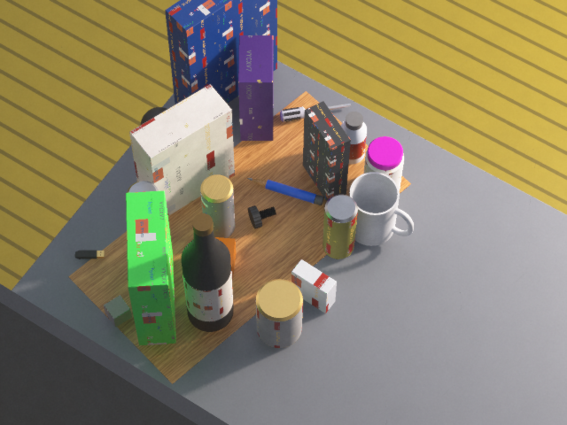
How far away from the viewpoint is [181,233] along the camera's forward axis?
8.257 feet

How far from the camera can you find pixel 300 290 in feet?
7.996

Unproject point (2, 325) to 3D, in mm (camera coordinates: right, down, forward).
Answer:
(-359, 144, 1901)

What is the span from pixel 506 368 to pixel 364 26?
1316mm

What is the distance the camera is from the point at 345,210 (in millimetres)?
2386

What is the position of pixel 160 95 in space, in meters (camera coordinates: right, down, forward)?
(-0.281, -0.269, 3.408)

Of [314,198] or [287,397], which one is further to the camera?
[314,198]

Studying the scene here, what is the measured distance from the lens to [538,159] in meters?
3.327

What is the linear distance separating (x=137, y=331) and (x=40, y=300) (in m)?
0.196

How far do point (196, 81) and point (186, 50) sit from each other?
9.7 cm

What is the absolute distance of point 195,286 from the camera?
2.291 meters

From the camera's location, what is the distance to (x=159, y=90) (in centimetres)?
341.4

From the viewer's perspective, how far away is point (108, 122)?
3.370 m

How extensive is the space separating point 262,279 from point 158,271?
0.917ft

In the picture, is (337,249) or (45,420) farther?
(337,249)

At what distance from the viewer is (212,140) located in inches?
95.64

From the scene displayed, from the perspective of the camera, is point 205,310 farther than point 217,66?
No
